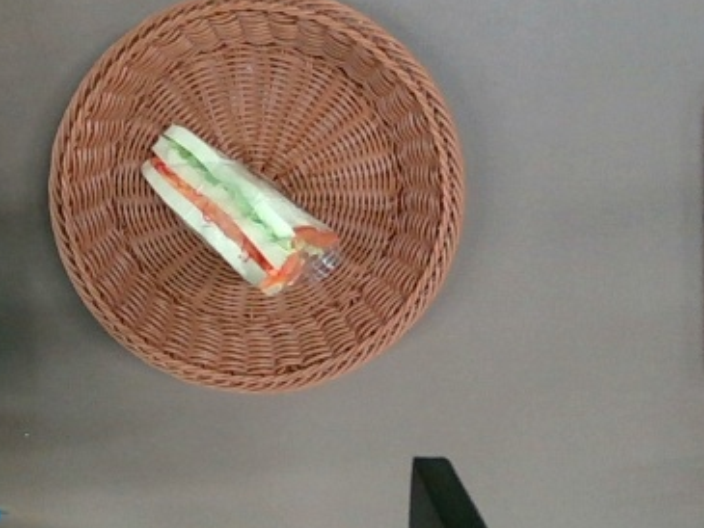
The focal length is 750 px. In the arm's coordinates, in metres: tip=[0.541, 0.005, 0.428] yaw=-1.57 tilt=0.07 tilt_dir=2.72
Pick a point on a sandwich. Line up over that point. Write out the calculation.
Sandwich: at (236, 209)
Where the gripper would land: (245, 190)
Gap right in the image: about -0.006 m
Gap up in the image: about -0.012 m
Image right, in the arm's axes = (cos(yaw), sin(yaw)) = (cos(-1.57), sin(-1.57)) = (0.001, -1.000)
Image up, in the arm's axes = (-sin(yaw), cos(yaw)) = (1.000, 0.001)
Move = gap right * image right + gap up * image up = -0.006 * (0.001, -1.000) + (-0.012) * (1.000, 0.001) = (-0.012, 0.006) m
Target = tip + move = (0.541, 0.005) + (-0.012, 0.006) = (0.529, 0.011) m
Length of the move = sqrt((-0.012)^2 + 0.006^2) = 0.013 m
Lined up already (within 0.02 m)? 0.013 < 0.02, so yes
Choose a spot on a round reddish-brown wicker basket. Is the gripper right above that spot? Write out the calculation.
Round reddish-brown wicker basket: at (365, 85)
Where the gripper would land: (245, 190)
Gap right in the image: about 0.086 m
Gap up in the image: about 0.064 m
Image right, in the arm's axes = (cos(yaw), sin(yaw)) = (cos(-1.57), sin(-1.57)) = (0.001, -1.000)
Image up, in the arm's axes = (-sin(yaw), cos(yaw)) = (1.000, 0.001)
Move = gap right * image right + gap up * image up = 0.086 * (0.001, -1.000) + 0.064 * (1.000, 0.001) = (0.064, -0.086) m
Target = tip + move = (0.541, 0.005) + (0.064, -0.086) = (0.605, -0.081) m
Length of the move = sqrt(0.064^2 + (-0.086)^2) = 0.107 m
Lined up (within 0.02 m)? 0.107 >= 0.02, so no
